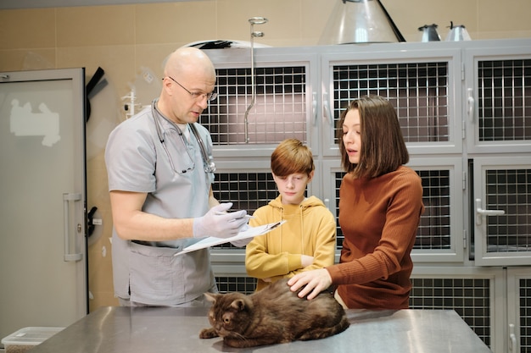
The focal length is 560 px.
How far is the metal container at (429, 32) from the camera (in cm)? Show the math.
Edge pixels: (418, 28), (440, 40)
Real span ≈ 13.3 cm
Span in the image = √((440 - 418)² + (40 - 28)²) = 25 px
Distance from the camera = focal length · real span / span in the image = 560 · 13.3 / 25 = 297.9 cm
